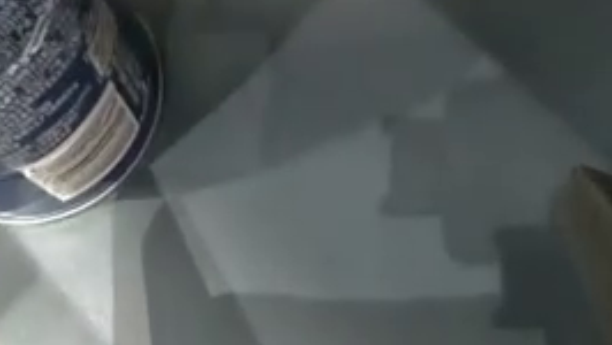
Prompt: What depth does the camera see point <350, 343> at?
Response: roughly 18.4 cm

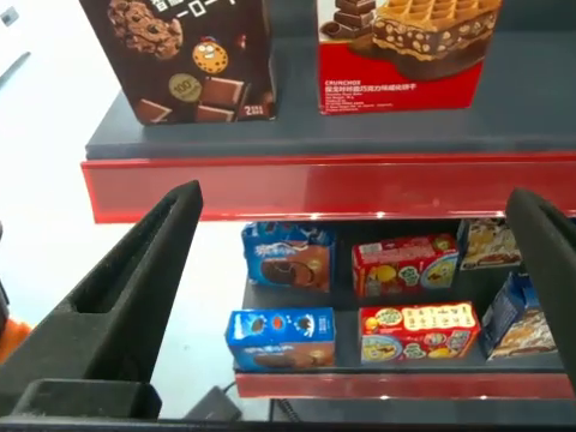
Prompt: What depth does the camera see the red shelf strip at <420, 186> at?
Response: roughly 22.6 cm

